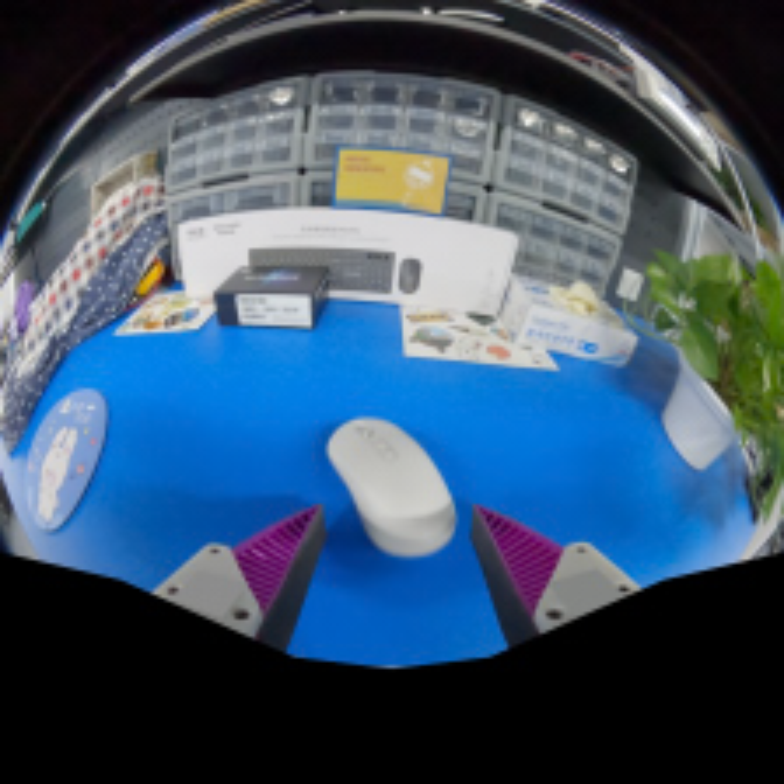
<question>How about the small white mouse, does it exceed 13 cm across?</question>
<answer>No</answer>
